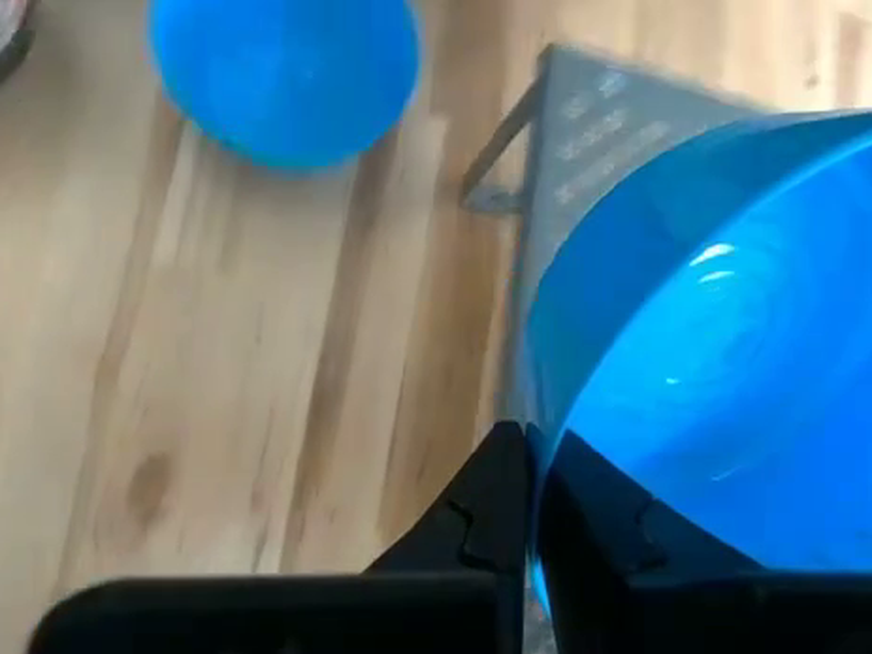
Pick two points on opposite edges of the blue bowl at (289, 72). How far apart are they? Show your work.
Physical size ≈ 11.9 cm
Edge pixels: (164, 85), (413, 85)
Apparent size = 413 − 164 = 249 px
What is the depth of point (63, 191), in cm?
29.0
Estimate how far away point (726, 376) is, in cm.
15.3
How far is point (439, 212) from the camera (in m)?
0.342
